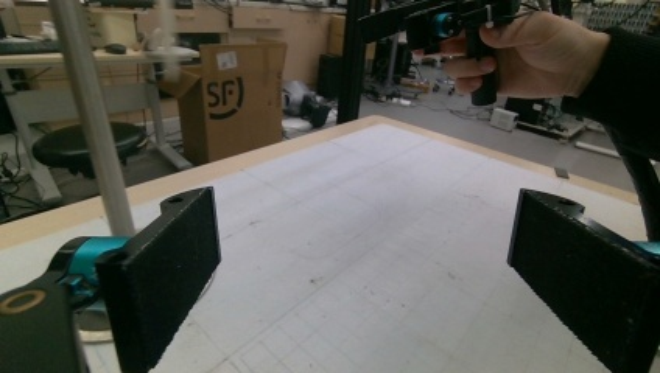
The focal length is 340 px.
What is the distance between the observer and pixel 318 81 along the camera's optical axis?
3.47 m

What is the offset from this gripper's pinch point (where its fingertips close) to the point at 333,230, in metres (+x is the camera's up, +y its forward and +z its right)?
(-0.048, 0.296, -0.004)

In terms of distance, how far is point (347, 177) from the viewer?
54.2 centimetres

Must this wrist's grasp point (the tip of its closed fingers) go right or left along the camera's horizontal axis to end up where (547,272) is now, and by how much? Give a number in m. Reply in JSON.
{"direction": "right", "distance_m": 0.042}

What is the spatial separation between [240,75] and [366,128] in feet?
3.62

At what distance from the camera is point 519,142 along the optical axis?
9.231 feet

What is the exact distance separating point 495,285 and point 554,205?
0.31 m

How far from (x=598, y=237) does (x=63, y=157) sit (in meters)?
1.20

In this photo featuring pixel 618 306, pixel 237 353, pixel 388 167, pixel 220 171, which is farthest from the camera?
pixel 388 167

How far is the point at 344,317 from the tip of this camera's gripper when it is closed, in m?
0.21

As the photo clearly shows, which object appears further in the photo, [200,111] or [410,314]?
[200,111]

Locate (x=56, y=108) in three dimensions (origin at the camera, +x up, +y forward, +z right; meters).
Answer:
(0.359, 1.544, -1.256)

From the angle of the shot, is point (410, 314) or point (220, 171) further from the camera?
point (220, 171)

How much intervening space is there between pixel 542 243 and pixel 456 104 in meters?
4.00

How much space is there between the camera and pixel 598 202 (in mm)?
544

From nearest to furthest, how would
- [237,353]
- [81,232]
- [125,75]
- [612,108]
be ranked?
[237,353], [612,108], [81,232], [125,75]

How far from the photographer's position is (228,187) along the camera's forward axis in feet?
1.59

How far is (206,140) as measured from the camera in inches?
65.52

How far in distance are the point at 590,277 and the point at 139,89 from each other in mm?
2048

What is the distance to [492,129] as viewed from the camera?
121.88 inches

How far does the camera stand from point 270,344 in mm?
264

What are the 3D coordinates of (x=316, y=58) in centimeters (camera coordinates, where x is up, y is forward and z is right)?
(128.7, 340.1, -11.8)

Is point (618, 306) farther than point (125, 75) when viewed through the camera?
No

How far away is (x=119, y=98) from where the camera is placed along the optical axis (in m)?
1.71

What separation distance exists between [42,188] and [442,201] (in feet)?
5.35

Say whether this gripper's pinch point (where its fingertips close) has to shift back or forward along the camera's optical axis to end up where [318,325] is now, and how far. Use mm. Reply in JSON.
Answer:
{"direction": "forward", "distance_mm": 172}

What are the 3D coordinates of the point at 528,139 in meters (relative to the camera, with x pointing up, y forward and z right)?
(0.406, 2.926, 1.746)
